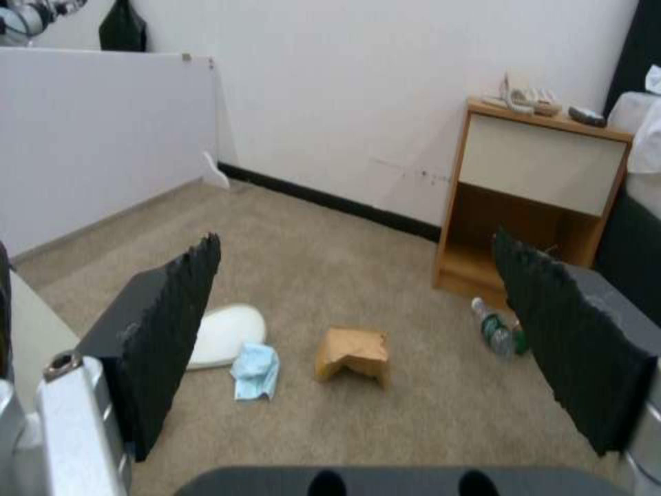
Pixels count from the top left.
Prompt: From this vantage point, how far off is the white slipper at pixel (227, 333)? A rough figure will do. Tell me briefly.
Response: Estimated at 75 cm.

Prompt: I need the width of the light-blue cloth at pixel (256, 368). A rough figure will do. Tell me briefly.
Response: Maybe 10 cm.

Prompt: Using depth, how far is the light-blue cloth at pixel (256, 368) from the white slipper at pixel (227, 333)? A rough figure will do. Tell me briefly.
Response: Estimated: 11 cm.

Prompt: Along the viewing direction, how far away is the light-blue cloth at pixel (256, 368)? A rough figure will do. Tell me briefly.
Response: I'd estimate 69 cm.

